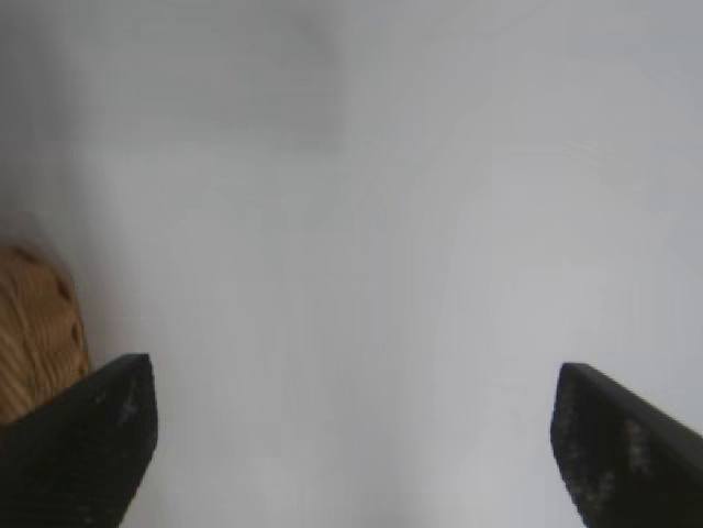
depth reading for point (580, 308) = 28.5 centimetres
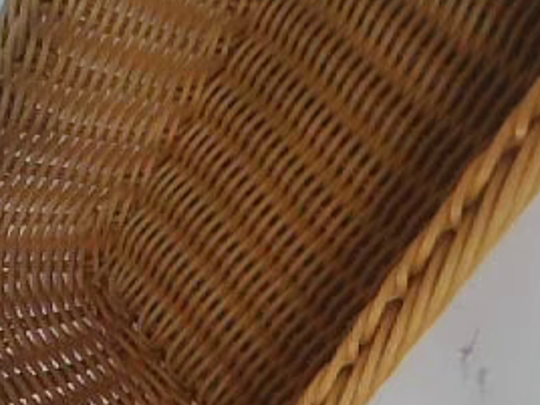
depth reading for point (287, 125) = 36.6 centimetres
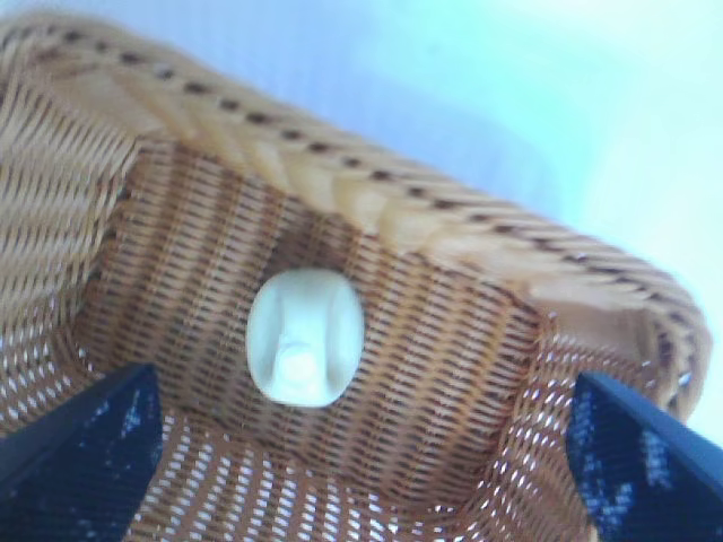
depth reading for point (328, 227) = 27.6 centimetres
